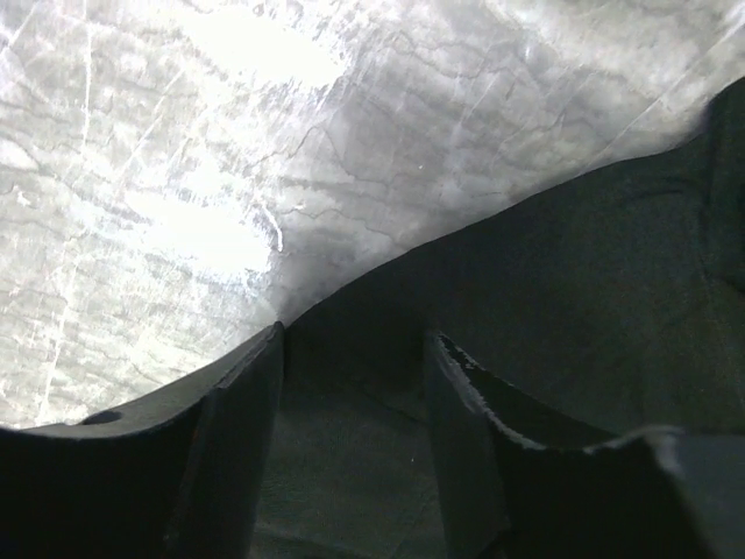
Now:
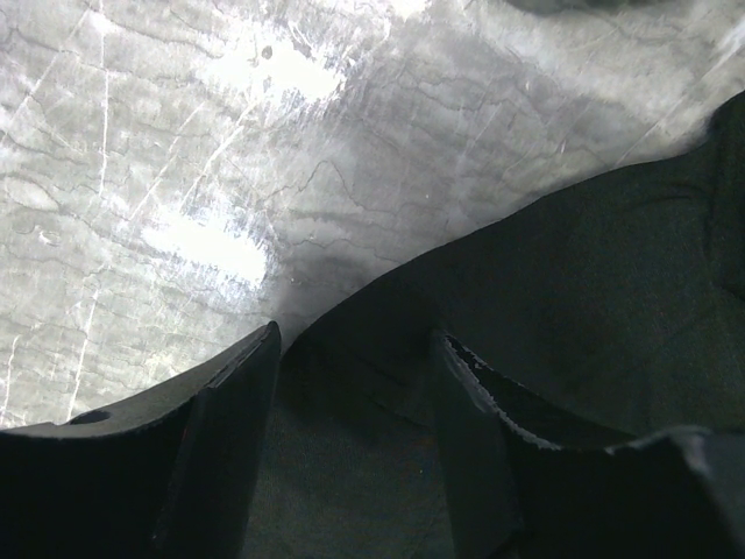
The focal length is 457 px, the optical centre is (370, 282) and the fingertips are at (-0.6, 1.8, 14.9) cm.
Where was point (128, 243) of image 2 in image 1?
[111, 207]
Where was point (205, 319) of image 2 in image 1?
[190, 288]
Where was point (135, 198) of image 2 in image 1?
[119, 160]
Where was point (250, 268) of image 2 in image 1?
[237, 237]
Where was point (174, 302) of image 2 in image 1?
[157, 270]
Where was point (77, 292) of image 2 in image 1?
[57, 257]
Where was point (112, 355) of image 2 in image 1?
[93, 324]
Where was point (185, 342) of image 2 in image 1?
[169, 312]
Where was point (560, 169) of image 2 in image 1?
[558, 143]
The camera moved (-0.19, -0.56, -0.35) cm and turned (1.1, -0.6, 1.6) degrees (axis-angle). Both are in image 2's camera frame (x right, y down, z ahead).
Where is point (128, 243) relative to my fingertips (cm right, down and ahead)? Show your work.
In image 1: (111, 207)
Lens distortion: small
Without the rotation = (111, 207) rotated by (-1.1, 0.6, -1.6) degrees = (116, 224)
Parallax in y = 224 - 243 = -19 px
Pixels from centre = 224 - 282 = -58 px
Depth = (focal length × move down - pixels from centre × move ahead) / parallax = (457 × (-0.56) - (-58) × (-0.35)) / (-19) = (-255.92 - 20.3) / (-19) = -276.22 / (-19) = 14.5 cm
Right of the camera = (x - centre x) × depth / focal length = (128 - 370) × 14.5 / 457 = -7.7 cm
Down from the camera = (y - centre y) × depth / focal length = (243 - 282) × 14.5 / 457 = -1.2 cm
Offset = (right, down, depth) - fingertips = (-7.7, -1.2, 14.5) - (-0.6, 1.8, 14.9) = (-7.1, -3.0, -0.4) cm
Between the fingers? no
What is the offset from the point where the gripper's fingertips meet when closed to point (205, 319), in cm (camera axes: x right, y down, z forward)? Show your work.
In image 1: (190, 288)
Lens distortion: small
Without the rotation = (190, 288) rotated by (-1.1, 0.6, -1.6) degrees = (196, 302)
Parallax in y = 302 - 319 = -17 px
Pixels from centre = 302 - 282 = 20 px
Depth = (focal length × move down - pixels from centre × move ahead) / parallax = (457 × (-0.56) - 20 × (-0.35)) / (-17) = (-255.92 - (-7)) / (-17) = -248.92 / (-17) = 14.6 cm
Right of the camera = (x - centre x) × depth / focal length = (205 - 370) × 14.6 / 457 = -5.3 cm
Down from the camera = (y - centre y) × depth / focal length = (319 - 282) × 14.6 / 457 = 1.2 cm
Offset = (right, down, depth) - fingertips = (-5.3, 1.2, 14.6) - (-0.6, 1.8, 14.9) = (-4.7, -0.6, -0.3) cm
Between the fingers? maybe
